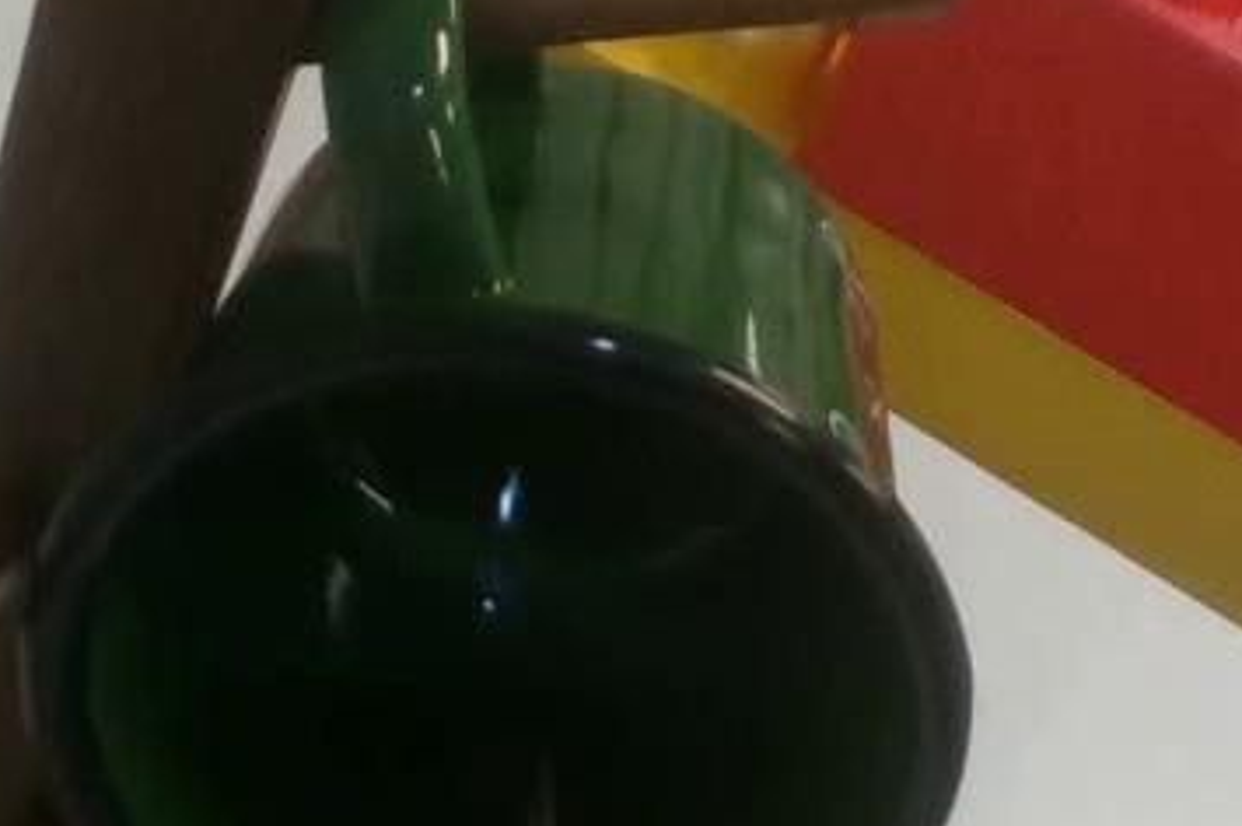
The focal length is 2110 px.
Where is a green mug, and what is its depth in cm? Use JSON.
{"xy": [512, 470], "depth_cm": 24.9}
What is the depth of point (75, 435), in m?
0.227
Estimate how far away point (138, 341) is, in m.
0.218
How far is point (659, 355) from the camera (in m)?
0.189
